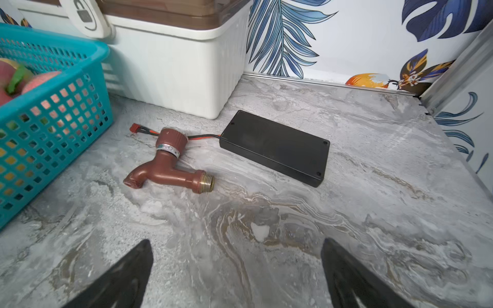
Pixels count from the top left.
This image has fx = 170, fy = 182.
Swinging the camera to the right, is the basket near [55, 119] lost from view later or earlier than the middle of the current shot?
Answer: earlier
As a diptych made by cutting this image in two, which panel omits the brown tap fitting, right or left?
Answer: right
